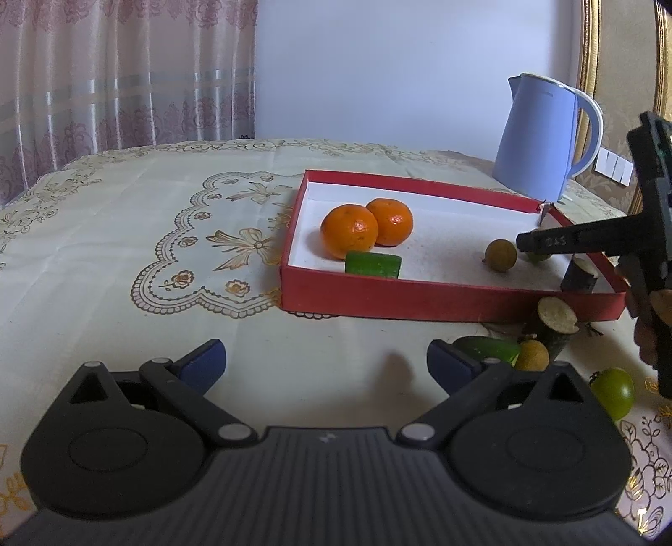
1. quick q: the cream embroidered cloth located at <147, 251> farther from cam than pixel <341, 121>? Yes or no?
No.
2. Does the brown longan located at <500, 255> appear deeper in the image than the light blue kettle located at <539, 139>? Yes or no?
No.
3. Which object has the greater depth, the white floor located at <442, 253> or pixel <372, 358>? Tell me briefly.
That's the white floor located at <442, 253>.
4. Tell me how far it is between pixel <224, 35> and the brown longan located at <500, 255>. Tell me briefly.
Around 124.1 cm, point to point.
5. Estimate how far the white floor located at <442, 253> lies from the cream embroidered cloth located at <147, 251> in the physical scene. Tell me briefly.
Roughly 26.0 cm.
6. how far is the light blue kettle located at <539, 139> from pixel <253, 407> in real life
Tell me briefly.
I get 58.4 cm.
